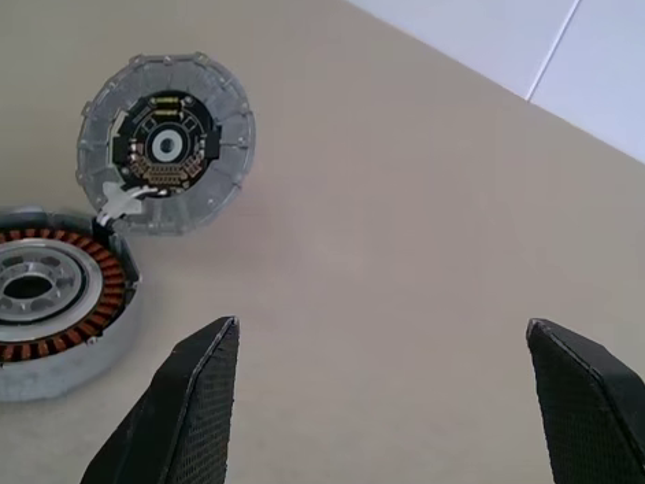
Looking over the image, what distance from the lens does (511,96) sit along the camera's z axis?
1.904 ft

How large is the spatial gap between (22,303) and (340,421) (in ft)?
0.438

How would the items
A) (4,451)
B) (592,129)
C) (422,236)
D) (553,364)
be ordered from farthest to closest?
(592,129)
(422,236)
(4,451)
(553,364)

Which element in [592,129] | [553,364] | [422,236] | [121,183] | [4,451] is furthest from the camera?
[592,129]

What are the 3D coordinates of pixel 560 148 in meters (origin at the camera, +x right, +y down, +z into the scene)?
(0.220, -0.086, 0.500)

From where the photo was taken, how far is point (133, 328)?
0.734ft

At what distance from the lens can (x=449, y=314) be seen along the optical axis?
289 mm

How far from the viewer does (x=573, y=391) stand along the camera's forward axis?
0.086 m

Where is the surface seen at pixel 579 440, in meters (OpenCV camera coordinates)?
(0.040, 0.031, 0.083)

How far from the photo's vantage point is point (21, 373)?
18.5 centimetres

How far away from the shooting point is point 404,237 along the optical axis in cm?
33.4

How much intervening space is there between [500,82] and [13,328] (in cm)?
52.7

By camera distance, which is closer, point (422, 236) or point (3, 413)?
point (3, 413)

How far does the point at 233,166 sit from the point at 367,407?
119mm

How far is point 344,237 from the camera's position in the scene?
321 mm

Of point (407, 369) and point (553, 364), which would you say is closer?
point (553, 364)

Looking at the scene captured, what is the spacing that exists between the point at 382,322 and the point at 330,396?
0.183ft

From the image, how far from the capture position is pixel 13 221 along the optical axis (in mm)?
240

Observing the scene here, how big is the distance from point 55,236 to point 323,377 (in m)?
0.134

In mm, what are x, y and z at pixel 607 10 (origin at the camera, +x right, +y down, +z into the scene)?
(254, -206, 484)

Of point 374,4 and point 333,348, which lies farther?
point 374,4

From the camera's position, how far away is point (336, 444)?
0.214m

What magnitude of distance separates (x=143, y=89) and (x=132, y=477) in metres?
0.221
